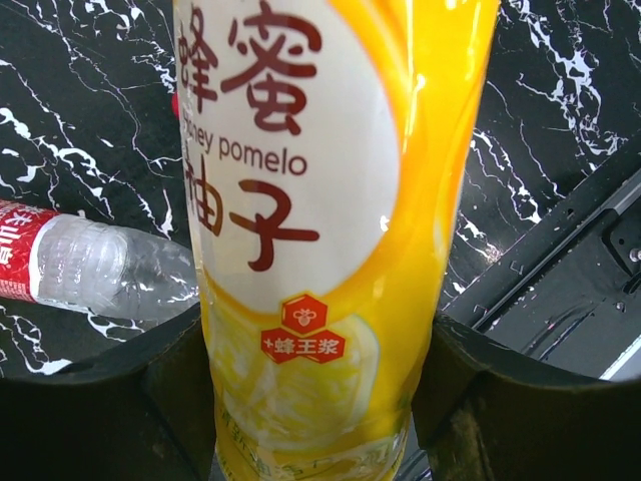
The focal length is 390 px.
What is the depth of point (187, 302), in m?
0.275
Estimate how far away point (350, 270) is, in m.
0.074
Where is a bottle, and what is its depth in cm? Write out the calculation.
Location: (63, 261)
Opposite edges: (87, 312), (104, 224)
Apparent span = sqrt((104 - 87)**2 + (312 - 224)**2) = 90 px
Actual span ~ 6.1 cm
Depth = focal length * actual span / apparent span = 390 * 6.1 / 90 = 26.4 cm
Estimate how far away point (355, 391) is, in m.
0.088
